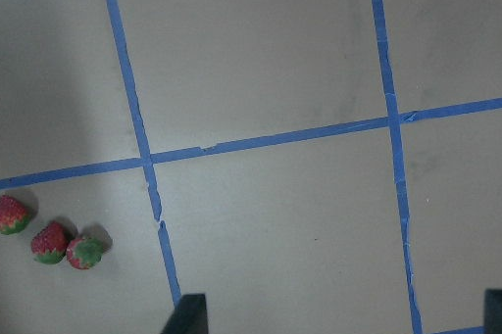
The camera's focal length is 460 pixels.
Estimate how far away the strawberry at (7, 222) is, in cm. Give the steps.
Physical size ≈ 3.2 cm
Edge pixels: (2, 233), (18, 202)
Apparent size = √((18 − 2)² + (233 − 202)²) = 35 px
Depth = focal length × physical size ÷ apparent size = 460 × 3.2 ÷ 35 = 42.1 cm
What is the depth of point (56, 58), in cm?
42.7
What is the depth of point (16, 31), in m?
0.422
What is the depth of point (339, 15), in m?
0.423
